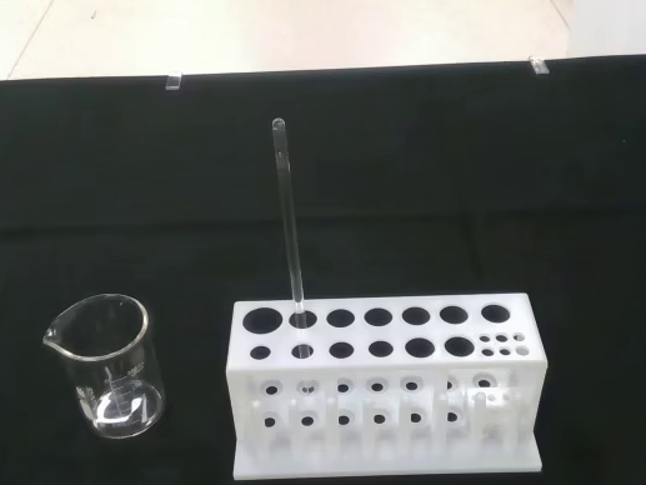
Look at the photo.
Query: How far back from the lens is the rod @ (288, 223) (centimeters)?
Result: 53.8
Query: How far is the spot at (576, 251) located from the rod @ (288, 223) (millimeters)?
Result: 358
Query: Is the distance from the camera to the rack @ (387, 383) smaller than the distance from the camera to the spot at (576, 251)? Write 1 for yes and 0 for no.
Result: 1
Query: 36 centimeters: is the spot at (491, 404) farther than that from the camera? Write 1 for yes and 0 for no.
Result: 1
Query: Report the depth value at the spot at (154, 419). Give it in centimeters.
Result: 61.1
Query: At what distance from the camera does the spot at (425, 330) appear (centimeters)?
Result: 56.0
